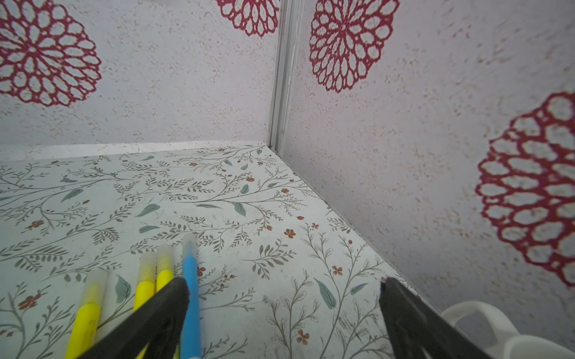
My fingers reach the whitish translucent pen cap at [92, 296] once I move 0.175 metres left, 0.084 metres down and 0.053 metres forward.
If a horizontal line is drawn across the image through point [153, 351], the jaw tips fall above it.
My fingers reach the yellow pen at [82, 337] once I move 0.158 metres left, 0.087 metres down and 0.023 metres forward.
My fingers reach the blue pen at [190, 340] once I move 0.078 metres left, 0.098 metres down and 0.027 metres forward.
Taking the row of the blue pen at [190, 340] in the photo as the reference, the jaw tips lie above it.
